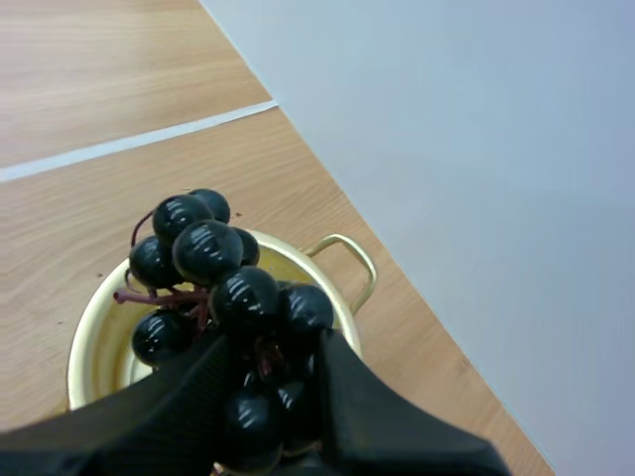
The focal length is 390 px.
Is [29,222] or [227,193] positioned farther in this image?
[227,193]

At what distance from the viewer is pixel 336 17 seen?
319 millimetres

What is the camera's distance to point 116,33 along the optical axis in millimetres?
393

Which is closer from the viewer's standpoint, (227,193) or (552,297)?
(552,297)

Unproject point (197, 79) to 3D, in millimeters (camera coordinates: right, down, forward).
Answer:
(-129, -172, 405)

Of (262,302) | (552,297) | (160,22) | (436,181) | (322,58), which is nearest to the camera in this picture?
(262,302)

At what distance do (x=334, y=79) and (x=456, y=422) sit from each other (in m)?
0.323

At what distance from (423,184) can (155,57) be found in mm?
306

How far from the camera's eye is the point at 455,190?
30.1 cm

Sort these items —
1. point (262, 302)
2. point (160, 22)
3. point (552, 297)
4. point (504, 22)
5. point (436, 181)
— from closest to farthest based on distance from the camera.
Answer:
point (262, 302) → point (504, 22) → point (552, 297) → point (436, 181) → point (160, 22)

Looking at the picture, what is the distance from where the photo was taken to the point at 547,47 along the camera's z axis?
0.216m

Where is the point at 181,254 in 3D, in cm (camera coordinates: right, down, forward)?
(-4.2, 0.4, 11.6)

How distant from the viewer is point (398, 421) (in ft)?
0.206

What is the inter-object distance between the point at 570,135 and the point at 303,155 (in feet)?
0.820

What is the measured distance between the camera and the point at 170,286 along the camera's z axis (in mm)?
131

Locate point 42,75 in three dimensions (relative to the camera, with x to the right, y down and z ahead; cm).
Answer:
(-24.7, -14.8, 33.8)

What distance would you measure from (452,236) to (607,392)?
15.5cm

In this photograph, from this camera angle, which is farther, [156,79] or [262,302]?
[156,79]

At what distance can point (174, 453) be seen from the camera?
0.073 metres

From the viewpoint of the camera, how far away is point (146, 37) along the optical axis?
0.406 metres

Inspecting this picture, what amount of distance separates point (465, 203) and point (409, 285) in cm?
11.2

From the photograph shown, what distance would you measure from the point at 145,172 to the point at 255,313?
0.271 meters

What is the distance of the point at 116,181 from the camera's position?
0.318 metres
